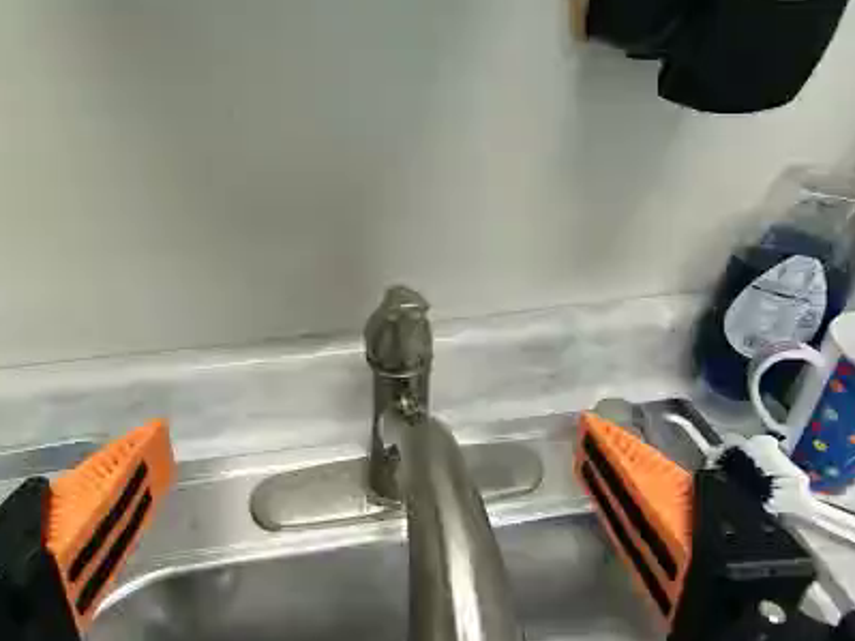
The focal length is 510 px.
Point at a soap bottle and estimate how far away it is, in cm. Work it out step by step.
Location: (804, 251)
Edges: (724, 396), (846, 172)
Size in pixels = √((846 - 724)² + (396 - 172)²) = 255 px
Actual size ≈ 21.9 cm
Depth = focal length · actual size / size in pixels = 510 · 21.9 / 255 = 43.8 cm
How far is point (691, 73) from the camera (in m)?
0.289
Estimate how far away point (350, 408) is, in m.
0.509
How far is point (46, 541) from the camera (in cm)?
12.0
